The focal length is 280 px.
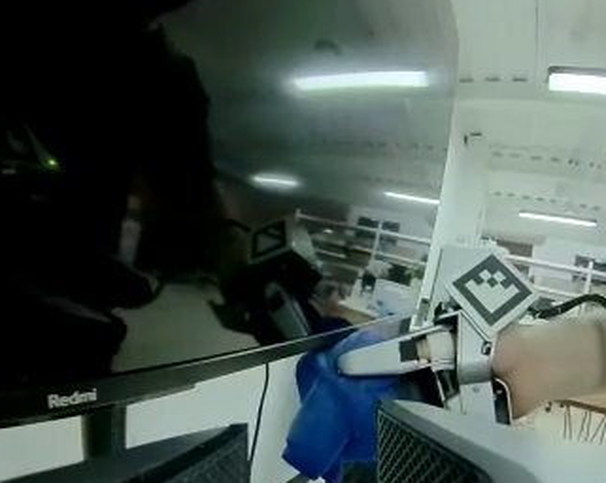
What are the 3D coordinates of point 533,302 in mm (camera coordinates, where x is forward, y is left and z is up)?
(201, -199, -49)

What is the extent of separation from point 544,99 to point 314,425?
2.764 meters

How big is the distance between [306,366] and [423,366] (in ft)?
0.358

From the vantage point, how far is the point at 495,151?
10.216 ft

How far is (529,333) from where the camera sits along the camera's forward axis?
19.9 cm

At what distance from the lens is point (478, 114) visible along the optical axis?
2.531 metres

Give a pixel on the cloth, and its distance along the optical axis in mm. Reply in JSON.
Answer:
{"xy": [325, 429], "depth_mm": 213}

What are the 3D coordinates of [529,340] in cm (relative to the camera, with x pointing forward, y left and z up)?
(19.7, -19.7, -8.2)

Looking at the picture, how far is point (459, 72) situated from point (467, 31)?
49.1cm

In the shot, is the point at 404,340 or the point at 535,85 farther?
the point at 535,85

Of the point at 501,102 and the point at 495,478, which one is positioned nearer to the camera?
the point at 495,478

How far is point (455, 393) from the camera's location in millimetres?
214

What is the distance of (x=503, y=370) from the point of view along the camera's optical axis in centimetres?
19.9

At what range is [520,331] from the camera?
0.203 m

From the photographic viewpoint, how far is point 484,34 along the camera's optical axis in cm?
159.5

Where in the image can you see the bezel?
[84,400]

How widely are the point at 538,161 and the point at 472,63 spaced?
1.893 m

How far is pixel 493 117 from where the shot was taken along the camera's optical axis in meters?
2.486
